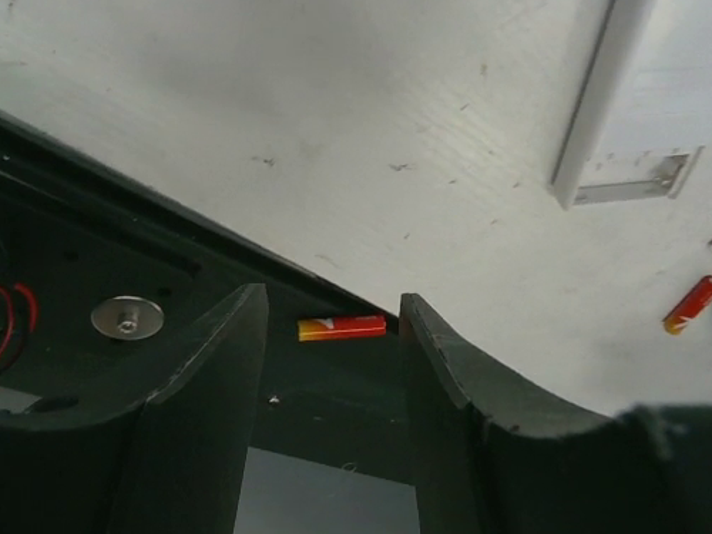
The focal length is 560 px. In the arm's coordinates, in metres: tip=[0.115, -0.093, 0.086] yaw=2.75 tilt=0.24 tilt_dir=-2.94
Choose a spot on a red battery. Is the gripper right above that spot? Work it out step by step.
Red battery: pixel (711, 286)
Where the gripper would land: (296, 139)
Offset right in the picture ≈ 0.222 m
Offset up in the picture ≈ -0.117 m
Picture right, in the arm's axes = (cos(yaw), sin(yaw)) = (cos(2.75), sin(2.75)) = (-0.924, 0.382)
Picture up, in the arm's axes = (-sin(yaw), cos(yaw)) = (-0.382, -0.924)
Move = offset right * picture right + offset up * picture up = 0.222 * (-0.924, 0.382) + (-0.117) * (-0.382, -0.924) = (-0.160, 0.193) m
New position = tip + move = (0.115, -0.093) + (-0.160, 0.193) = (-0.045, 0.100) m
Distance to move = sqrt((-0.160)^2 + 0.193^2) = 0.251 m
Lined up (within 0.02 m)? 0.251 >= 0.02, so no
